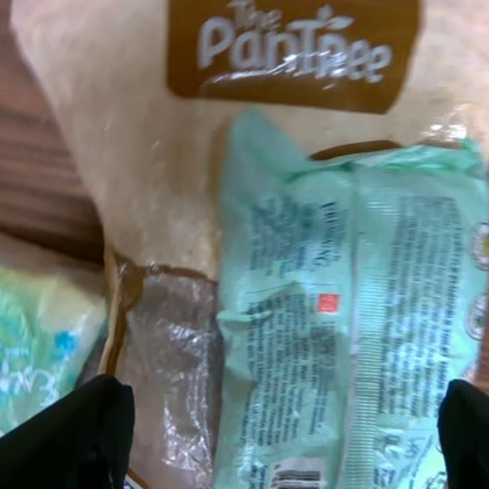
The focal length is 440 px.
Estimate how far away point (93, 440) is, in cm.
8.2
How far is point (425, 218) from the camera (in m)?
0.110
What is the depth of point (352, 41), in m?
0.117
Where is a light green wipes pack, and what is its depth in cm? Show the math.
Position in the image: (355, 251)
Edges: (220, 299), (485, 305)
Size in pixels = √((485 - 220)² + (305 - 299)²) = 265 px
True size ≈ 7.1 cm
Depth = focal length × true size / size in pixels = 440 × 7.1 / 265 = 11.8 cm
